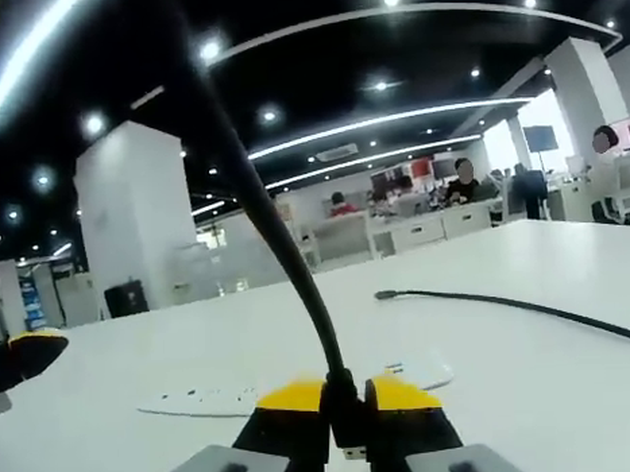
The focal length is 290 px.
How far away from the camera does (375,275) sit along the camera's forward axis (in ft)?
1.937

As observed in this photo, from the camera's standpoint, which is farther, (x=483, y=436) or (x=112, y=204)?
(x=112, y=204)

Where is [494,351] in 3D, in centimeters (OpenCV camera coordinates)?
(14.1, 9.3, 18.1)

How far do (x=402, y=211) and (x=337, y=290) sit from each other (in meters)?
2.646

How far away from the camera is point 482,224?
194.9 centimetres

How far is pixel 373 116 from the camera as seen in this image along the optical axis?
490.7cm

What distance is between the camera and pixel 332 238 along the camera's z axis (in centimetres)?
208.1

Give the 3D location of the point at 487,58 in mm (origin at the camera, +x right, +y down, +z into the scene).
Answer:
(2466, -2676, 3036)

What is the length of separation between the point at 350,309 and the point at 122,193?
9.042ft

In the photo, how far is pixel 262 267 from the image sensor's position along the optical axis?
1.094 meters

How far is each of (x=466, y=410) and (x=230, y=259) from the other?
3.319 ft

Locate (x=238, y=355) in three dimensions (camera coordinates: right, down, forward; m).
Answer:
(-0.103, 0.154, 0.339)

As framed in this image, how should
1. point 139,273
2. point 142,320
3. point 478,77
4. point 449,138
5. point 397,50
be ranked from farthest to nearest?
point 449,138 → point 478,77 → point 397,50 → point 139,273 → point 142,320

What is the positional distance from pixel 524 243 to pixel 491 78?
494.9cm

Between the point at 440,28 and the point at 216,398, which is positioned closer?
the point at 216,398

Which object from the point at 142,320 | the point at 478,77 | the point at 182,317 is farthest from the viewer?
the point at 478,77

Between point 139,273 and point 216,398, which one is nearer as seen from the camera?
point 216,398

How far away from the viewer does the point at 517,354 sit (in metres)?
0.162

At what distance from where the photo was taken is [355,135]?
16.522 feet

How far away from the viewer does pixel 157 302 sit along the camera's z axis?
2.305 m

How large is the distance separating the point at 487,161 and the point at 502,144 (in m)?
0.559

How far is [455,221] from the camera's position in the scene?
78.17 inches

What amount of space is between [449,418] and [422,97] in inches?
207.96
